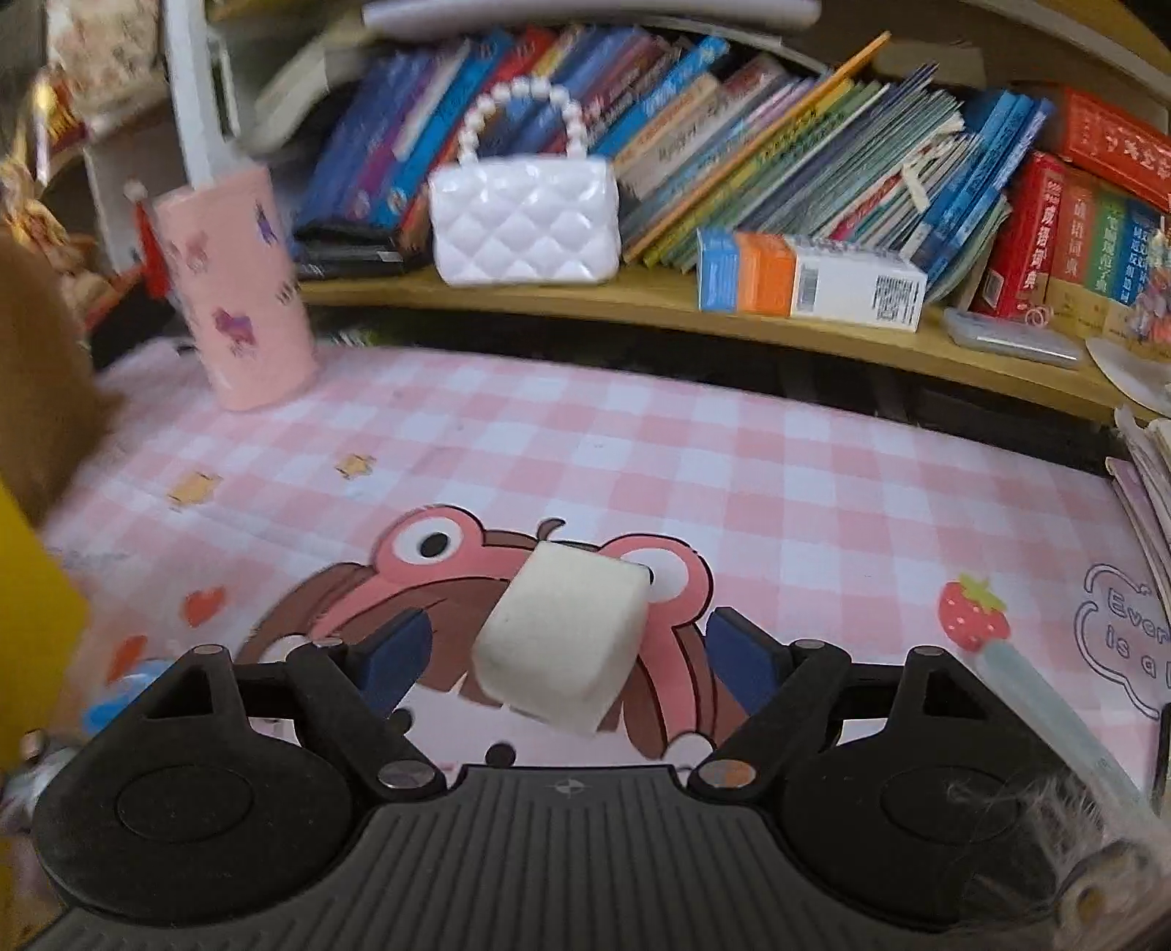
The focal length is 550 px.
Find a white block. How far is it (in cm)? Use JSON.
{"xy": [555, 652], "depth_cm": 15.7}
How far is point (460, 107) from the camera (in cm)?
33.7
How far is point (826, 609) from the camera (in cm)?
18.9
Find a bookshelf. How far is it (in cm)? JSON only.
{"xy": [644, 298], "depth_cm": 32.7}
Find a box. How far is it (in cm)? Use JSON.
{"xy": [766, 275], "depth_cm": 28.7}
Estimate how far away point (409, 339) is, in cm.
40.5
